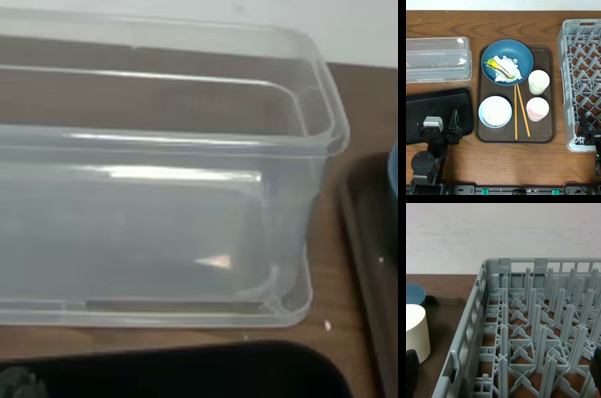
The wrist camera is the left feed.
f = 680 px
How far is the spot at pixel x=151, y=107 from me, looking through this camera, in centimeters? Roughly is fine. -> 40 cm.
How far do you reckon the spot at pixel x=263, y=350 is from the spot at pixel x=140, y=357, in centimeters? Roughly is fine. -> 5 cm.
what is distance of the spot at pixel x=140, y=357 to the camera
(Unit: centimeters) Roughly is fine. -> 26 cm.
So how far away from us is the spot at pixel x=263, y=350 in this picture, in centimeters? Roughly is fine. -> 27 cm.
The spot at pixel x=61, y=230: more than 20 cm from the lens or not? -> Yep.
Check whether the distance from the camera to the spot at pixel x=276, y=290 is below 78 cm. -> Yep.
